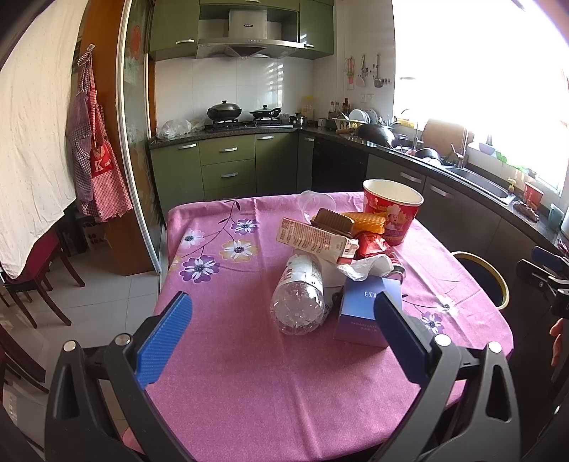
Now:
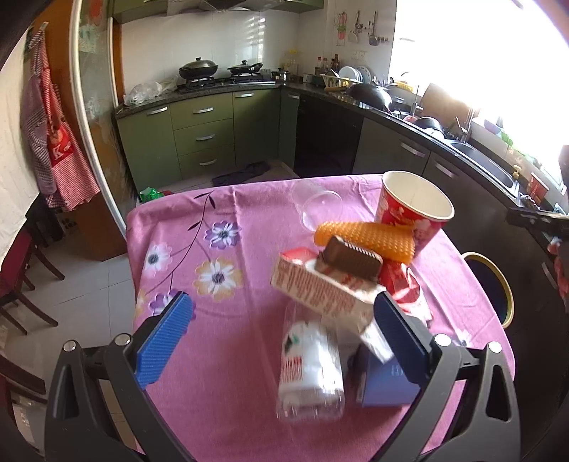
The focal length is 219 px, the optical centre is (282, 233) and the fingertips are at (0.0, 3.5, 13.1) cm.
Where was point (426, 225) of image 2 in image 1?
[397, 210]
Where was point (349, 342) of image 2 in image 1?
[334, 285]
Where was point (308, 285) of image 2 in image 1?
[300, 235]
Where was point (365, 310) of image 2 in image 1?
[338, 243]
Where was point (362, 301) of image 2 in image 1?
[335, 237]
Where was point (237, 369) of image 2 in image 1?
[246, 303]
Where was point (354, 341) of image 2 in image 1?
[338, 283]
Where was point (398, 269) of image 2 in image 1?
[373, 238]
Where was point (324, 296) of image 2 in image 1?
[311, 240]
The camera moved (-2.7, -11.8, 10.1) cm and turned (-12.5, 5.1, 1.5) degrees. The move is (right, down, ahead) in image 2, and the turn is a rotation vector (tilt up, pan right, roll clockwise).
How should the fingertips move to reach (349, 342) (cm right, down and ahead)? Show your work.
Same point in image 1: (334, 285)
Lens distortion: too large to triangulate
Depth ~ 21.3 cm
Right of the camera ~ 7.4 cm
Down from the camera ~ 12.1 cm
From the fingertips = (right, down, depth) - fingertips = (7.4, 12.1, 21.3) - (0.0, 3.5, 13.1) = (7.4, 8.6, 8.2) cm
Between the fingers? no
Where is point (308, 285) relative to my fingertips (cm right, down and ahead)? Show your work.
Same point in image 1: (300, 235)
Lens distortion: small
With the camera's turn undone = (300, 235) rotated by (12.5, -5.1, -1.5) degrees = (280, 186)
Disparity in y = 186 - 285 = -99 px
Pixels from centre = 186 - 233 = -47 px
Depth = (focal length * move down - pixels from centre * move ahead) / disparity = (219 * (-11.8) - (-47) * 10.1) / (-99) = (-2584.2 - (-474.7)) / (-99) = -2109.5 / (-99) = 21.3 cm
Right of the camera ~ 2.6 cm
Down from the camera ~ 5.2 cm
From the fingertips = (right, down, depth) - fingertips = (2.6, 5.2, 21.3) - (0.0, 3.5, 13.1) = (2.6, 1.7, 8.2) cm
Between the fingers? no
